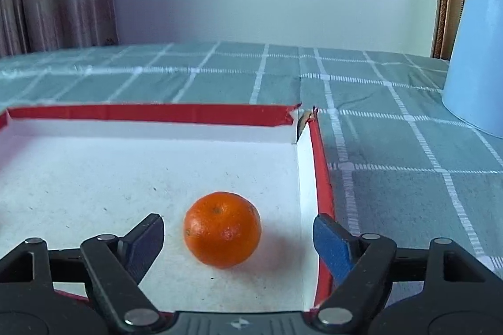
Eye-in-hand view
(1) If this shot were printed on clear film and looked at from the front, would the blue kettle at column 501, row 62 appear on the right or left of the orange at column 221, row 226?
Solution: Right.
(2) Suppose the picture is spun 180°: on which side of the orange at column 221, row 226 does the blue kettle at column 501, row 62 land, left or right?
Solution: Left.
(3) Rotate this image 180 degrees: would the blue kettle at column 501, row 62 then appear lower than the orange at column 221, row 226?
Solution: Yes.
